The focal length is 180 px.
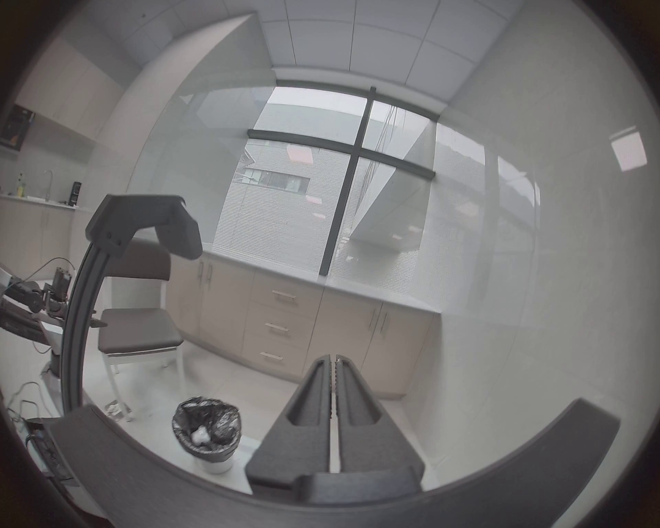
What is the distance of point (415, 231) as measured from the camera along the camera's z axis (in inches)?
61.94

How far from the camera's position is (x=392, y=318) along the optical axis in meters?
1.061

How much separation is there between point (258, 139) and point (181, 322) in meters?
1.922

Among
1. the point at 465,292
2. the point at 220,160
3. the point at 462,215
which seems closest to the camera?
the point at 465,292

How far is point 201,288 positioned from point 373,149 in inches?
75.29

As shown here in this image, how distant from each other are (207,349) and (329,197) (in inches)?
66.72

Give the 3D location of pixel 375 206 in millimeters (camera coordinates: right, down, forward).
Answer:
(426, -536, 1566)

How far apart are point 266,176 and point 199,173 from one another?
642 mm

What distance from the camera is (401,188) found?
1.568 m

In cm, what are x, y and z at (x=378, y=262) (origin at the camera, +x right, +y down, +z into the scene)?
(44.9, -1.5, 157.5)

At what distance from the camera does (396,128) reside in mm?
1567

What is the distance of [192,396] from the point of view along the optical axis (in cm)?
71.1

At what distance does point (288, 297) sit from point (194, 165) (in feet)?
4.232

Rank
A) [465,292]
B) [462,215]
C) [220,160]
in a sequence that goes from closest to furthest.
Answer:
[465,292]
[462,215]
[220,160]

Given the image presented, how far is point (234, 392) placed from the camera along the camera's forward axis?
0.881 meters

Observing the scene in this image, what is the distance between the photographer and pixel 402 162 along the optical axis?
60.21 inches

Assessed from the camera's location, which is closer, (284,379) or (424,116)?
(284,379)

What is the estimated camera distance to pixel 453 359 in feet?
2.588

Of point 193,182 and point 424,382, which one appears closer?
point 424,382

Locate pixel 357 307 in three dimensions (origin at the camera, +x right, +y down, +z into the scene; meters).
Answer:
(0.172, 0.265, 1.066)

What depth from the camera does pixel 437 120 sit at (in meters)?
1.534

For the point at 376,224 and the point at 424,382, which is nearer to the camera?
the point at 424,382

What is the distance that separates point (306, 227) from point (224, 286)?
34.89 inches
